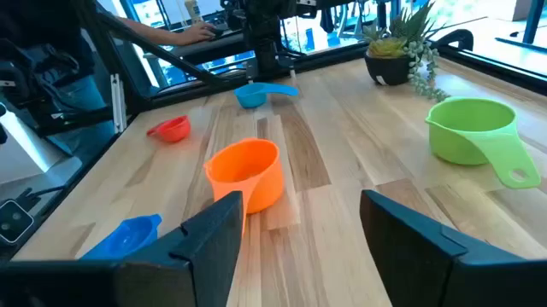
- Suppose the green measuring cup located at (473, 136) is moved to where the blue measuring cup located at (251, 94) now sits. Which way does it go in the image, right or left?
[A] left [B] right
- A
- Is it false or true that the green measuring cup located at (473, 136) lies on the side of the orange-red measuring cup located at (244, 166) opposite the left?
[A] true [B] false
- A
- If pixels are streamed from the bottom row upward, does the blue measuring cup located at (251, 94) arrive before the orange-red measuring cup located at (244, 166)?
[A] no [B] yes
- A
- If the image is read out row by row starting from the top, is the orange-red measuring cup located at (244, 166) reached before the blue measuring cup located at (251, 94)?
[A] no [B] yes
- A
